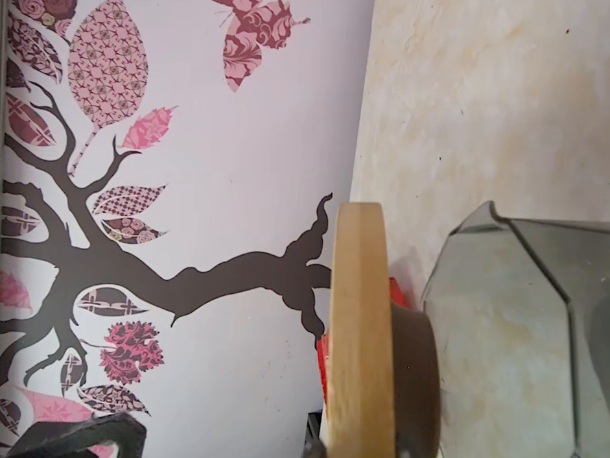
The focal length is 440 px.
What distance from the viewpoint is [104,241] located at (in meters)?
0.615

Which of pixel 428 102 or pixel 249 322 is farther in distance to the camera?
pixel 249 322

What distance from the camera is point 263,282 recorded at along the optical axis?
0.666 metres

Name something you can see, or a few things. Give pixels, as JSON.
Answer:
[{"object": "wooden ring", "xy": [360, 312]}]

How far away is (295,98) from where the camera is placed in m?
0.625

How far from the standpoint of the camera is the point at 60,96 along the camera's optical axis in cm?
57.5

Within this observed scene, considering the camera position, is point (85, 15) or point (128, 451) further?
point (85, 15)

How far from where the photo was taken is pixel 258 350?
68.2 centimetres

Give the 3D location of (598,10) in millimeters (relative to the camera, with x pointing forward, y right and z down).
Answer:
(204, 152, -106)

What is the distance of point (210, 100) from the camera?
1.991ft

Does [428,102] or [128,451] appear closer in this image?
[128,451]

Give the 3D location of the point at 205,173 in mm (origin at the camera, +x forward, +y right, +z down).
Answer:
(623, -133, -73)

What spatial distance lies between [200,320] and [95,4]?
1.332 ft

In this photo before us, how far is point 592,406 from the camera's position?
0.095 meters

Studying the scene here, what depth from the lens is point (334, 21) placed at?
0.613m

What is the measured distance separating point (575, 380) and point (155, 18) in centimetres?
61.4

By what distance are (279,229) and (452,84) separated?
36.6 cm

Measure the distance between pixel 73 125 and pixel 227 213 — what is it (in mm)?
212
